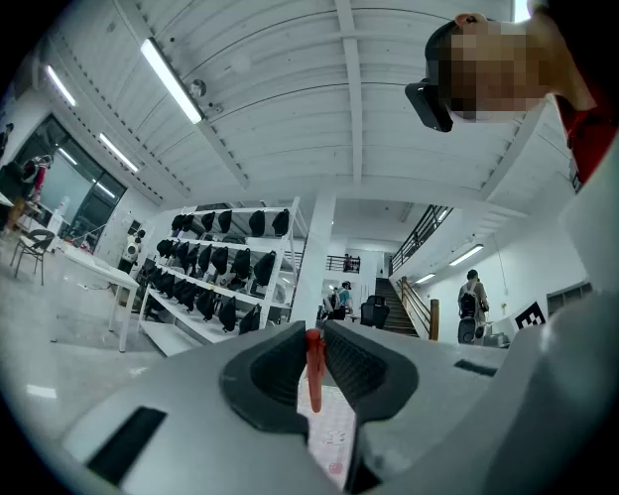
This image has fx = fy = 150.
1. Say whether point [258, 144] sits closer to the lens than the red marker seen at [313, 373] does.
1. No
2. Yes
1. No
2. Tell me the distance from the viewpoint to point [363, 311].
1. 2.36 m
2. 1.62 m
1. 2.36 m
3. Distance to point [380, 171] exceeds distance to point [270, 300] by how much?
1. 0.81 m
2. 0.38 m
1. 0.81 m
